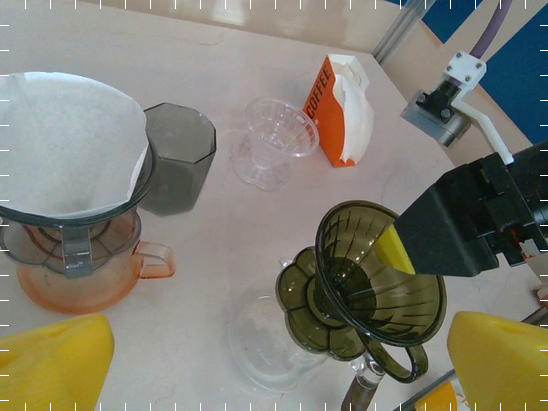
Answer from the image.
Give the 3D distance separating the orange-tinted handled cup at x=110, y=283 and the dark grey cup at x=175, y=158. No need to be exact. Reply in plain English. I get 13 cm.
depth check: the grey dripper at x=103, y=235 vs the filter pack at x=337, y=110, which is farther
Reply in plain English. It would be the filter pack.
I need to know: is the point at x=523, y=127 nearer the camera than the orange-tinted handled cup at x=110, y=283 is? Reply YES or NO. NO
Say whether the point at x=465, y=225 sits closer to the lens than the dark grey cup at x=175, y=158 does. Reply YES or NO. YES
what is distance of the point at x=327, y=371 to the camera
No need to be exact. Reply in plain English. I'd say 37 cm.
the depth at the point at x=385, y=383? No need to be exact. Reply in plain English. I'd say 39 cm.
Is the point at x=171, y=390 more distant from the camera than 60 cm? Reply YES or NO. NO
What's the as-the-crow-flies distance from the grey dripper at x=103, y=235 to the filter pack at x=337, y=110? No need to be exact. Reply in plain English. Best guess: 39 cm.
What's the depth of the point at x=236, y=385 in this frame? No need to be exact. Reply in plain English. Estimated at 32 cm.
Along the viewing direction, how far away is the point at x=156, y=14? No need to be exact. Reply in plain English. 62 cm, roughly.
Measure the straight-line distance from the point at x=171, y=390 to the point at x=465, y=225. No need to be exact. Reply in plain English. 28 cm
